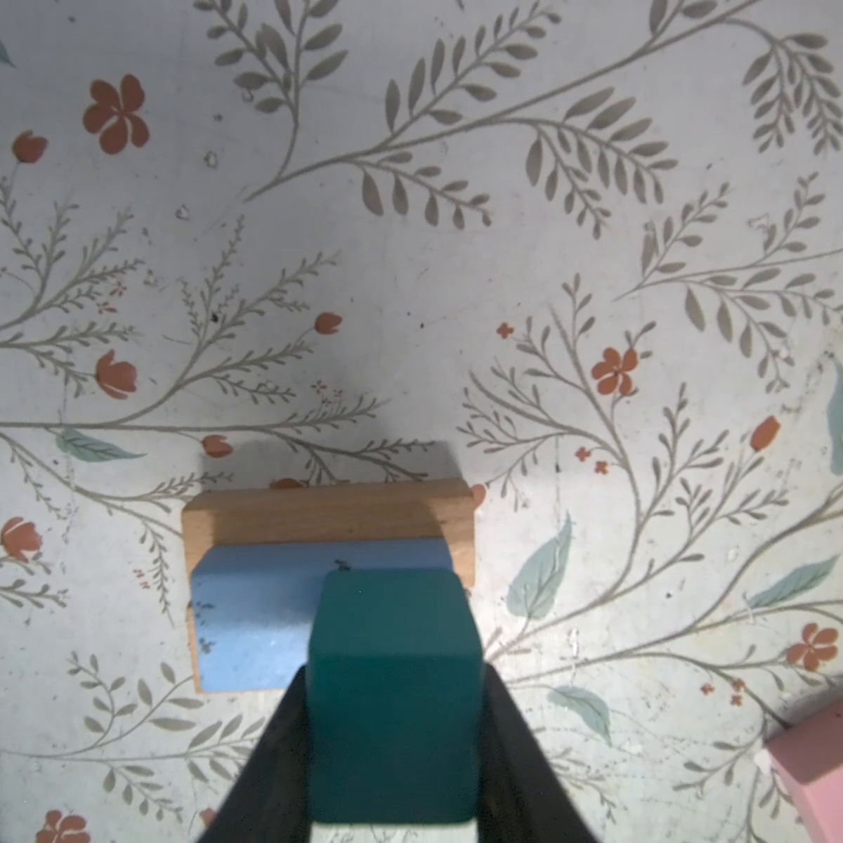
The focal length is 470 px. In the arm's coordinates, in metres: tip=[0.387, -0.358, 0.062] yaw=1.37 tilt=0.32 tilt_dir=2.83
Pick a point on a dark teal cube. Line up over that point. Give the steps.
Dark teal cube: at (394, 694)
Going straight down, the gripper lands at: (390, 695)
Error right in the image ≈ 0.000 m
Error up in the image ≈ 0.011 m
Image right, in the arm's axes = (cos(yaw), sin(yaw)) = (cos(1.37), sin(1.37)) = (0.199, 0.980)
Image up, in the arm's axes = (-sin(yaw), cos(yaw)) = (-0.980, 0.199)
Move = error right × image right + error up × image up = 0.000 × (0.199, 0.980) + 0.011 × (-0.980, 0.199) = (-0.011, 0.002) m
Goal = tip + move = (0.387, -0.358) + (-0.011, 0.002) = (0.376, -0.356) m
Distance to move = √((-0.011)² + 0.002²) = 0.011 m
Lined up to begin with (within 0.02 m)? 0.011 < 0.02, so yes
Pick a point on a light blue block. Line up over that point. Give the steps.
Light blue block: at (251, 620)
Going straight down, the gripper lands at: (390, 695)
Error right in the image ≈ -0.032 m
Error up in the image ≈ 0.006 m
Image right, in the arm's axes = (cos(yaw), sin(yaw)) = (cos(1.37), sin(1.37)) = (0.199, 0.980)
Image up, in the arm's axes = (-sin(yaw), cos(yaw)) = (-0.980, 0.199)
Move = error right × image right + error up × image up = -0.032 × (0.199, 0.980) + 0.006 × (-0.980, 0.199) = (-0.012, -0.030) m
Goal = tip + move = (0.387, -0.358) + (-0.012, -0.030) = (0.375, -0.388) m
Distance to move = √((-0.012)² + (-0.030)²) = 0.032 m
Lined up to begin with (within 0.02 m)? 0.032 ≥ 0.02, so no
